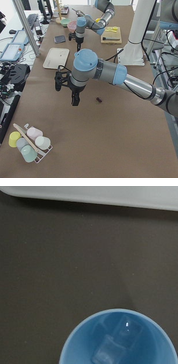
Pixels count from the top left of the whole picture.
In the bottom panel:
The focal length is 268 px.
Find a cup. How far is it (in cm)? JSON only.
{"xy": [84, 342], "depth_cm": 22.4}
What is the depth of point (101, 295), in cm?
26.0
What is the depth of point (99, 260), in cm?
26.6
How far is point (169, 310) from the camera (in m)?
0.254
